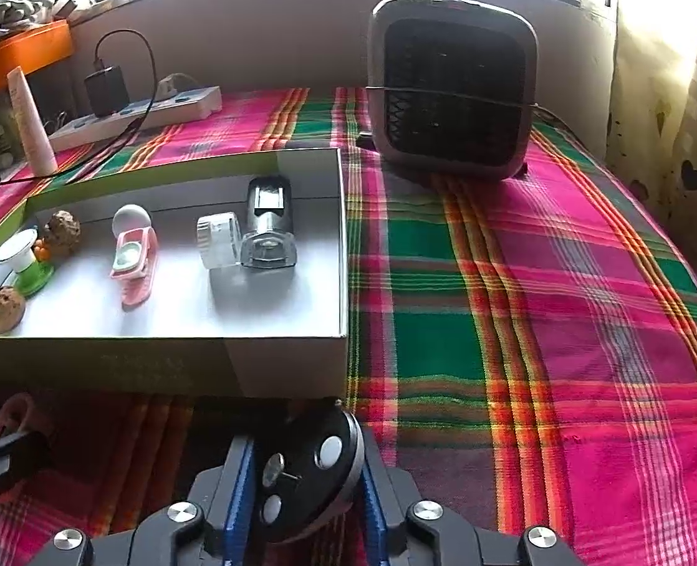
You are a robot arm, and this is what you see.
distance the surface at (611, 496) and the plaid tablecloth located at (583, 330)
A) 587 mm
B) 160 mm
C) 84 mm
D) 306 mm
C) 84 mm
Need to know if the grey fan heater located at (453, 90) is further from the camera than the surface at (611, 496).
A) Yes
B) No
A) Yes
Determine whether the plaid tablecloth located at (583, 330) is located at a distance greater than 400 mm from the camera.
A) No
B) Yes
A) No
Check whether the distance from the camera to the surface at (524, 57) is below 97 mm.
A) No
B) Yes
A) No
The surface at (500, 465) is how far from the grey fan heater located at (453, 90)?
A) 992 mm
B) 222 mm
C) 469 mm
B) 222 mm
Is the surface at (316, 383) nearer to the camera than the surface at (233, 14), or the other way round?
A) the surface at (233, 14)
B) the surface at (316, 383)
B) the surface at (316, 383)
